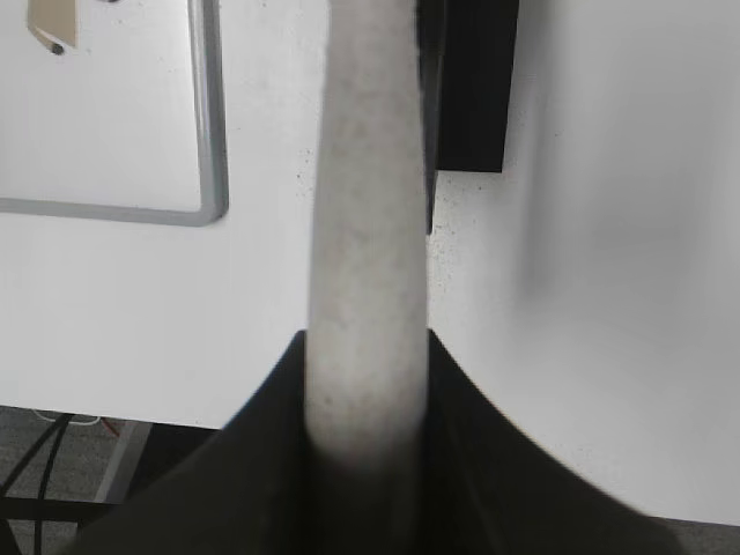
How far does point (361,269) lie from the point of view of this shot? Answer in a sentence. I'd estimate 0.087 m.
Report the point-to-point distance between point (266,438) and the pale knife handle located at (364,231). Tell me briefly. Somewhere around 0.033 m.
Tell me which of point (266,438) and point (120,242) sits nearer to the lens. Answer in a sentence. Point (266,438) is closest.
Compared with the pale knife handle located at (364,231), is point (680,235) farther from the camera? yes
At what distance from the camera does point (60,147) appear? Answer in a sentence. Point (60,147) sits about 0.286 m away.
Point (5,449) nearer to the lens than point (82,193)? no
